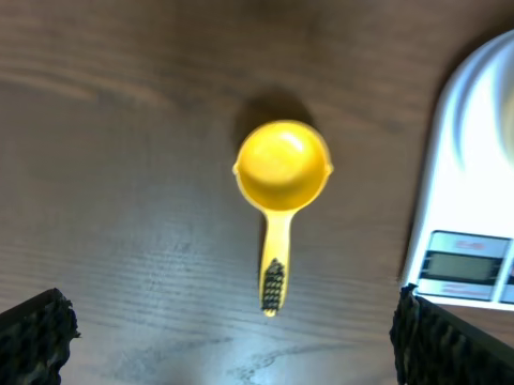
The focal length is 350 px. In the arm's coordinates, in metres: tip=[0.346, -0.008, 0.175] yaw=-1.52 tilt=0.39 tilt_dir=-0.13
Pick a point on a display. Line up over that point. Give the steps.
Display: pixel (449, 265)
Spot straight below the gripper: (218, 219)
Gap right in the picture ~ 0.181 m
Gap up in the picture ~ -0.033 m
Picture right, in the arm's axes = (cos(yaw), sin(yaw)) = (cos(-1.52), sin(-1.52)) = (0.051, -0.999)
Picture up, in the arm's axes = (-sin(yaw), cos(yaw)) = (0.999, 0.051)
Move = gap right * picture right + gap up * picture up = 0.181 * (0.051, -0.999) + (-0.033) * (0.999, 0.051) = (-0.024, -0.183) m
Goal = tip + move = (0.346, -0.008) + (-0.024, -0.183) = (0.322, -0.191) m
Length of the move = sqrt((-0.024)**2 + (-0.183)**2) = 0.185 m
Lined up to begin with (within 0.02 m)? 0.185 >= 0.02, so no
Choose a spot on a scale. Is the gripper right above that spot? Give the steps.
Scale: pixel (492, 252)
Spot straight below the gripper: (218, 219)
Gap right in the picture ~ 0.213 m
Gap up in the picture ~ -0.023 m
Picture right, in the arm's axes = (cos(yaw), sin(yaw)) = (cos(-1.52), sin(-1.52)) = (0.051, -0.999)
Picture up, in the arm's axes = (-sin(yaw), cos(yaw)) = (0.999, 0.051)
Move = gap right * picture right + gap up * picture up = 0.213 * (0.051, -0.999) + (-0.023) * (0.999, 0.051) = (-0.012, -0.214) m
Goal = tip + move = (0.346, -0.008) + (-0.012, -0.214) = (0.334, -0.222) m
Length of the move = sqrt((-0.012)**2 + (-0.214)**2) = 0.214 m
Lined up (within 0.02 m)? 0.214 >= 0.02, so no
